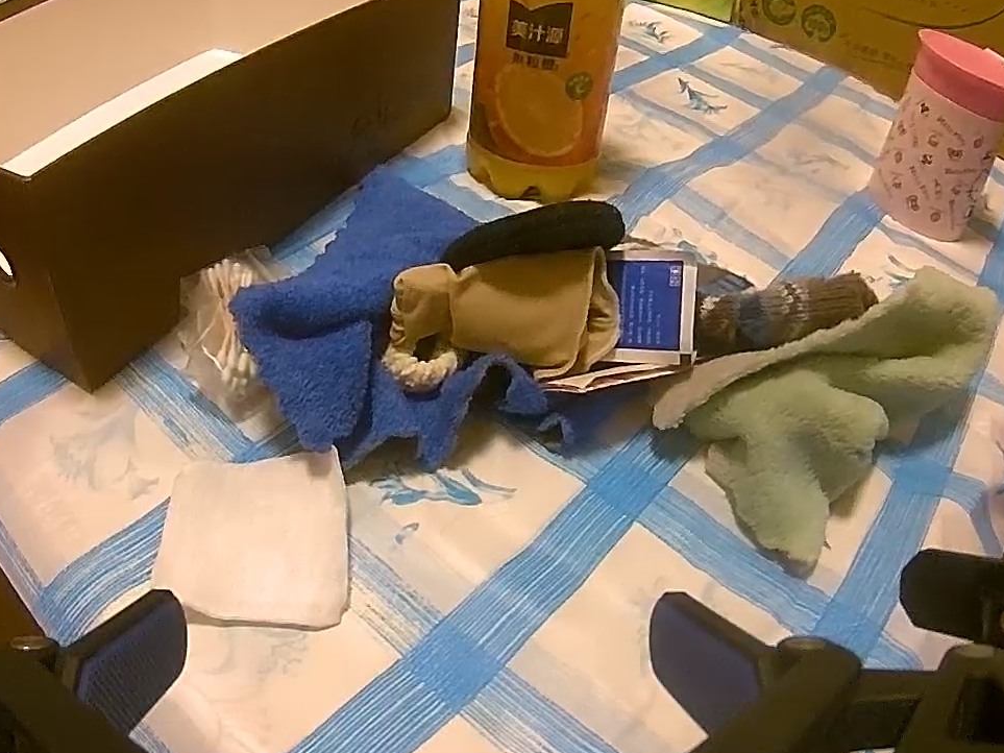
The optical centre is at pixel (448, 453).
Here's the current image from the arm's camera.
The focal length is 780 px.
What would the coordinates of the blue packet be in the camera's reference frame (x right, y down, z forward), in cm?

[10.4, -4.8, 33.1]

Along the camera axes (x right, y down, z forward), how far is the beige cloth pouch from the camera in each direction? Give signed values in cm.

[4.1, -4.2, 33.5]

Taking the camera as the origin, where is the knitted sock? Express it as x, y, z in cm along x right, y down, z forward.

[15.5, -4.6, 30.4]

